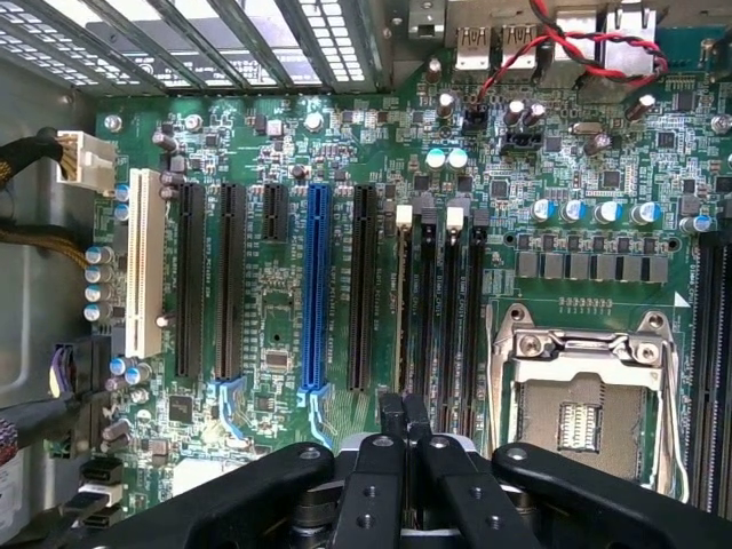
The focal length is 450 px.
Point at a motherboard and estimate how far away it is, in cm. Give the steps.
Pixel: (339, 251)
Edge pixels: (89, 280), (698, 264)
Span in pixels = sqrt((698 - 89)^2 + (280 - 264)^2) = 609 px
Real span: about 26.8 cm
Distance = focal length * real span / span in pixels = 450 * 26.8 / 609 = 19.8 cm
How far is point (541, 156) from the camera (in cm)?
19.1
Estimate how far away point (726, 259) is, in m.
0.181
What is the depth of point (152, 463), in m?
0.218
